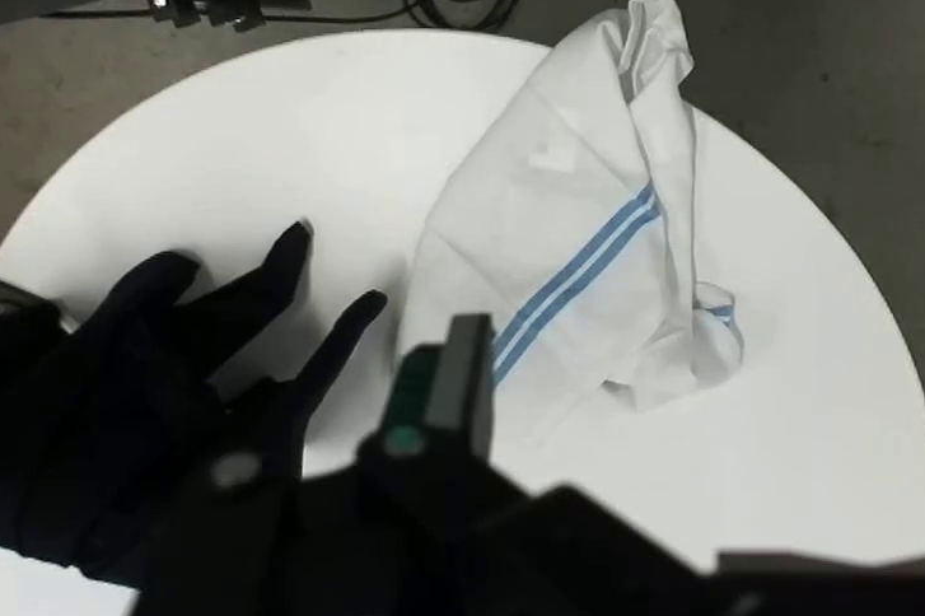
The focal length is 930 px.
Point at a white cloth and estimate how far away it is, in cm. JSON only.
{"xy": [543, 217], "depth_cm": 75.4}
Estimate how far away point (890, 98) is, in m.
1.506
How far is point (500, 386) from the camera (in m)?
0.785
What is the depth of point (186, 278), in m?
0.808
